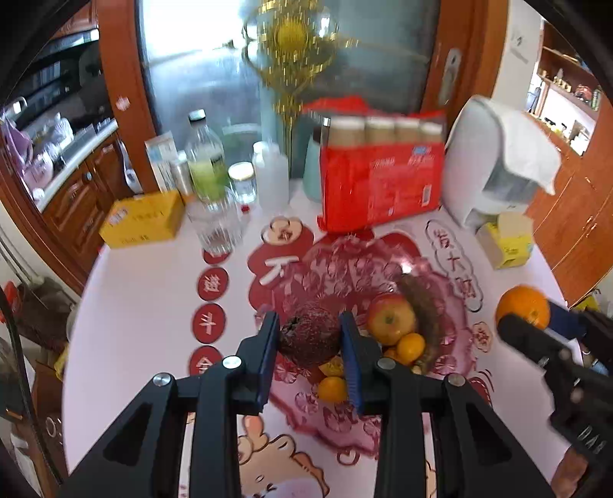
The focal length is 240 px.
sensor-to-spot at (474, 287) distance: 14 inches
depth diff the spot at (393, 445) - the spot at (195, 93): -12 inches
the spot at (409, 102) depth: 16 inches
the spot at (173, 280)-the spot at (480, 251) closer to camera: The spot at (173, 280)
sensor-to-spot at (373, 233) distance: 17 inches
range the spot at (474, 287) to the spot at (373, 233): 9 inches
